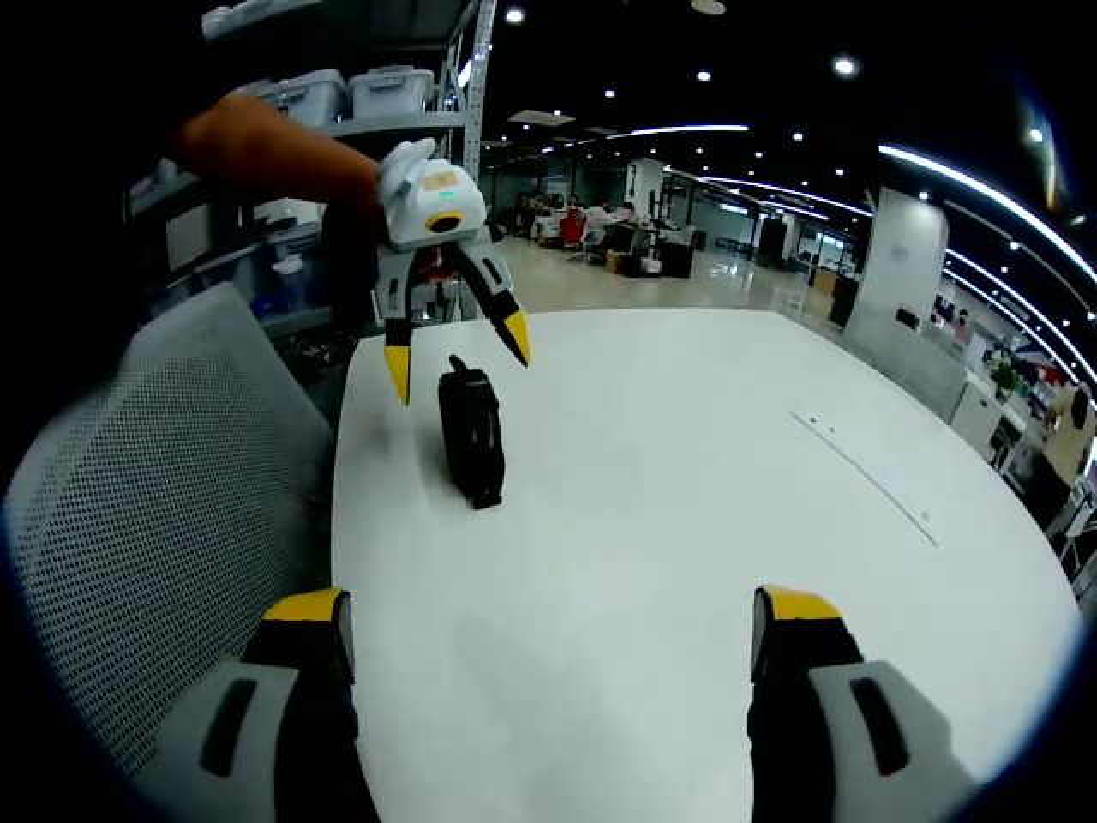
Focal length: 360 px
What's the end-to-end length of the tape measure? That's around 12.1 cm.
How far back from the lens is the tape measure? Around 27.5 cm.
